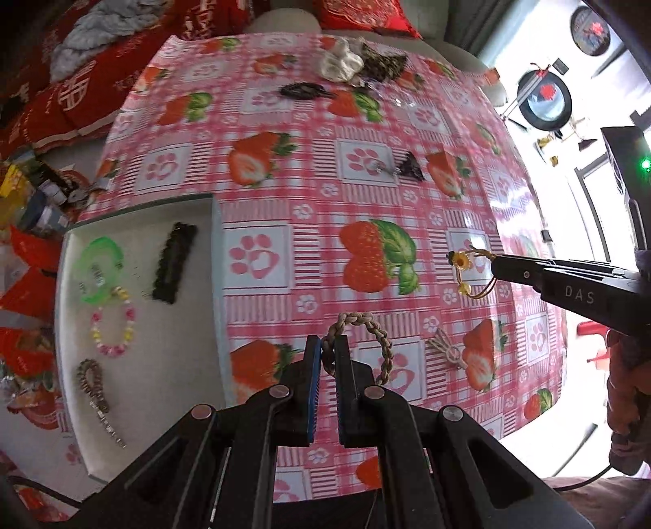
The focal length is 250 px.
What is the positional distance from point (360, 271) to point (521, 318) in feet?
0.81

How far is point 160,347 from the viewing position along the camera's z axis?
19.3cm

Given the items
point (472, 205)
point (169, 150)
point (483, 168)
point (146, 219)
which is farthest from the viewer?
point (483, 168)

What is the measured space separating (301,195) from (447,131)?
284 mm

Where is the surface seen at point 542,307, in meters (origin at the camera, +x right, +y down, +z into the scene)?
(0.339, 0.046, 0.287)

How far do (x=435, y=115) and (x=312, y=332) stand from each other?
1.323 ft

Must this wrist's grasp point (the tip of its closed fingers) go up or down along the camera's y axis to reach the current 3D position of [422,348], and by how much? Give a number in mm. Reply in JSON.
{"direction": "down", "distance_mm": 38}

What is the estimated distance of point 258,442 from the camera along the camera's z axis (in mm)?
55

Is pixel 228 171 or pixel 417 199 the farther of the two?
pixel 417 199

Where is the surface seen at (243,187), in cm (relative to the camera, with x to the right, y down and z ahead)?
(-9.2, -9.9, 25.0)

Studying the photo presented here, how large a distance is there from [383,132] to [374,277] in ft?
0.70

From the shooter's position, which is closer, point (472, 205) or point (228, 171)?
point (228, 171)

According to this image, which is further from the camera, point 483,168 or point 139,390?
point 483,168

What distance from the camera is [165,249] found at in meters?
0.21

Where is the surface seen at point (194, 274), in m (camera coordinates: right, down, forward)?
(-0.128, -0.003, 0.215)

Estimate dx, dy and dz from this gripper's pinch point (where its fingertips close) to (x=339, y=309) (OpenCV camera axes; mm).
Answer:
(10, -6, 105)

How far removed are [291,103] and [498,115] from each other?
0.49 m

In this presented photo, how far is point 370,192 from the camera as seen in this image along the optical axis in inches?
10.76

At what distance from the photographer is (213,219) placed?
0.20 meters

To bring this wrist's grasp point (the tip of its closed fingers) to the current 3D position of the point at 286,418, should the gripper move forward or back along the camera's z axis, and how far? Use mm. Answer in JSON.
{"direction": "back", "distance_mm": 60}

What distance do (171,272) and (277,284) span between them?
0.347 feet

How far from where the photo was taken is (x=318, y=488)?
18.7 cm

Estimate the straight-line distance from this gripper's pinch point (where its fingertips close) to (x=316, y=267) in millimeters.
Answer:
121

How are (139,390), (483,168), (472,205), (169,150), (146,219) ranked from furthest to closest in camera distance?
(483,168) → (472,205) → (169,150) → (146,219) → (139,390)

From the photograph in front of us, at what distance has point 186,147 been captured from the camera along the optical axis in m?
0.25

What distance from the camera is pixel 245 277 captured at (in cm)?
22.8

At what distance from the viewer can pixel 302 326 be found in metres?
0.23
